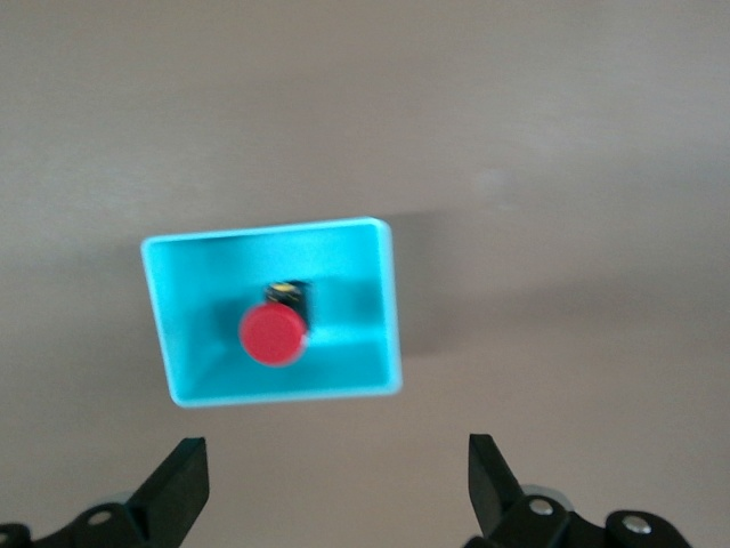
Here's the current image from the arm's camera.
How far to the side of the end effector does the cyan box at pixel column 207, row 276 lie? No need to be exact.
Left 110 millimetres.
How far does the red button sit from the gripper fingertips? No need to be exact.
About 106 millimetres.
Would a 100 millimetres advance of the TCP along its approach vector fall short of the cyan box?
Yes.
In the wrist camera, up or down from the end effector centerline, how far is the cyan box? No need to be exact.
Up 49 millimetres.
